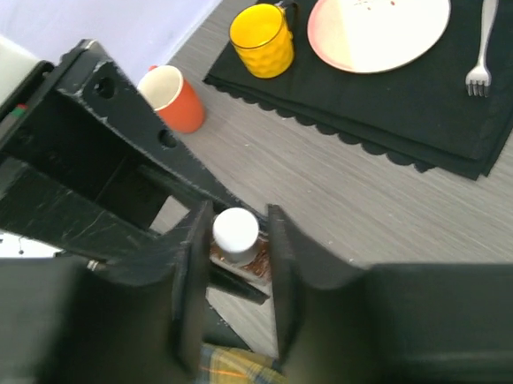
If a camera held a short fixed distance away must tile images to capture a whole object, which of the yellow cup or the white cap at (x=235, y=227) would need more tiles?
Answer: the yellow cup
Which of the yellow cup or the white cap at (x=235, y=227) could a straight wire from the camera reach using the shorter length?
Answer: the white cap
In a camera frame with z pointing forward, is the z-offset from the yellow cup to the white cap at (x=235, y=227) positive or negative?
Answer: negative
